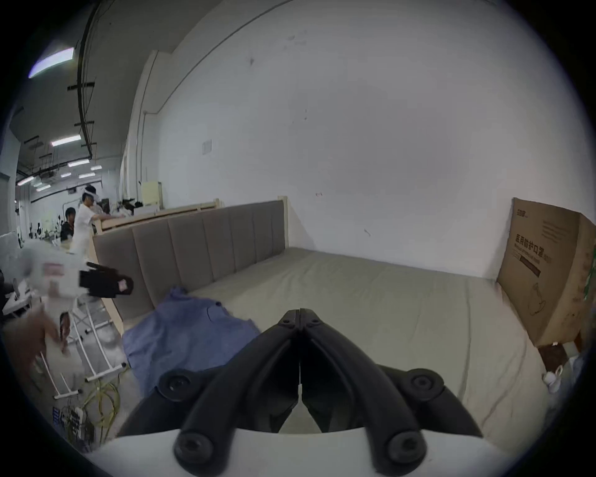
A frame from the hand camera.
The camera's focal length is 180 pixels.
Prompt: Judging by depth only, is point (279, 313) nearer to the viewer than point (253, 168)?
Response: Yes.

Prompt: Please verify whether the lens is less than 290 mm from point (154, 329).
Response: No.

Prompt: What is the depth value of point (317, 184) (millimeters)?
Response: 1128 mm.

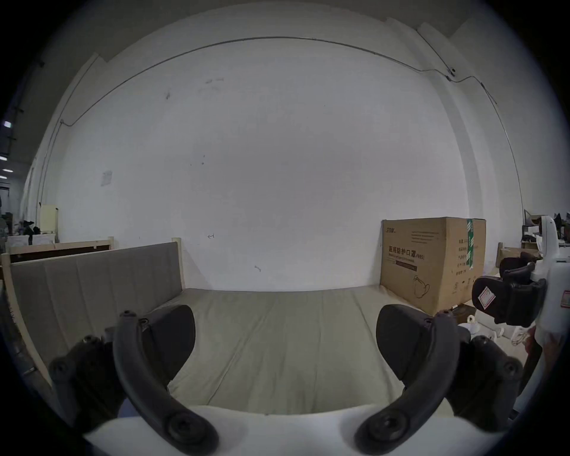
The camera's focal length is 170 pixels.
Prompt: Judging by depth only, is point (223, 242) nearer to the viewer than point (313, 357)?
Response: No.

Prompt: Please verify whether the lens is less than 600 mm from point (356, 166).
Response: No.

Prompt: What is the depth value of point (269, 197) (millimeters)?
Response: 1138 mm.

